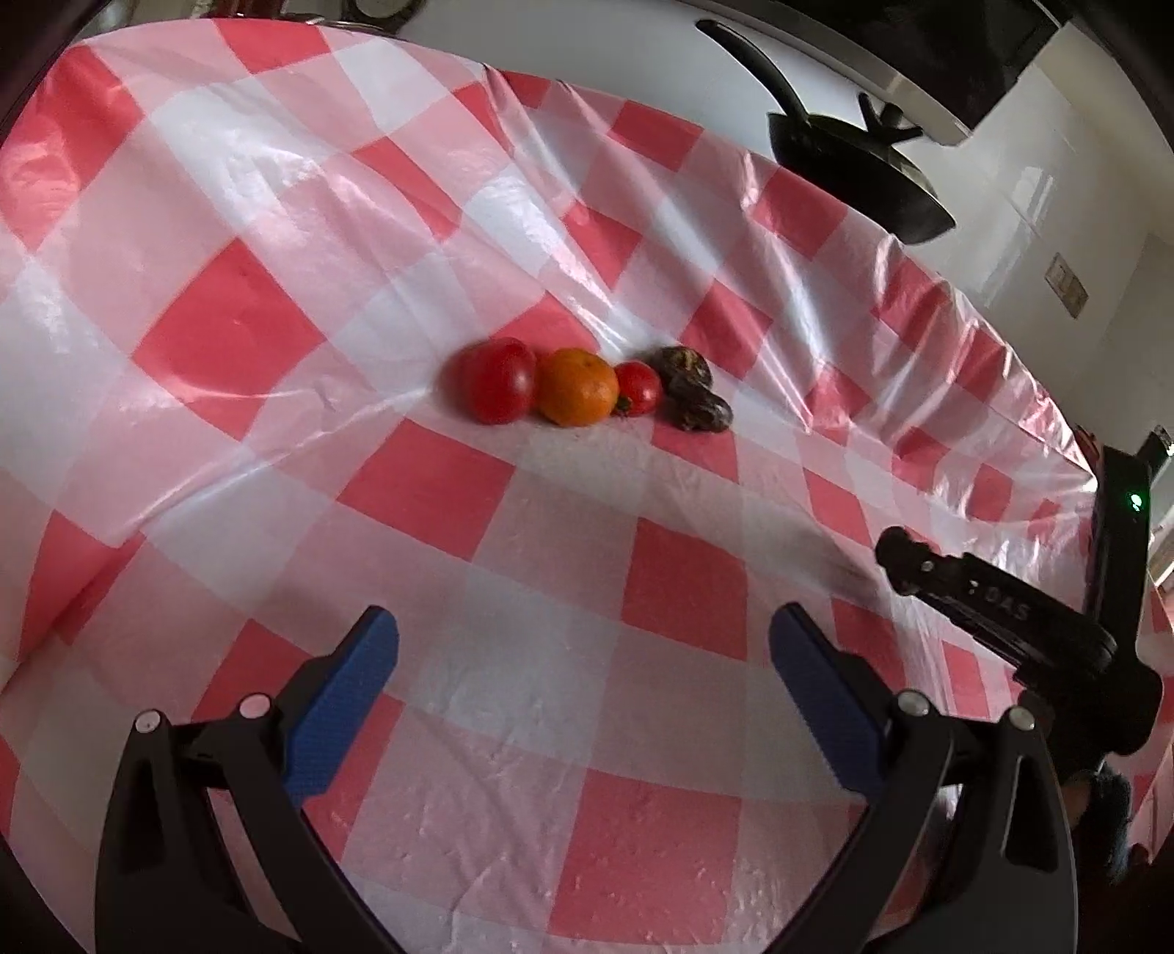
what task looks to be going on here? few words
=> Picking up or arranging produce
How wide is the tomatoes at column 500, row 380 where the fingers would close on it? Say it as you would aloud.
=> three centimetres
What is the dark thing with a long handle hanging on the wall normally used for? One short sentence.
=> It's a pan used for frying or cooking food.
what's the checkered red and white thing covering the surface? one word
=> Tablecloth
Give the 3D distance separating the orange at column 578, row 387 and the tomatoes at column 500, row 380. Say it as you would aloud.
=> four centimetres
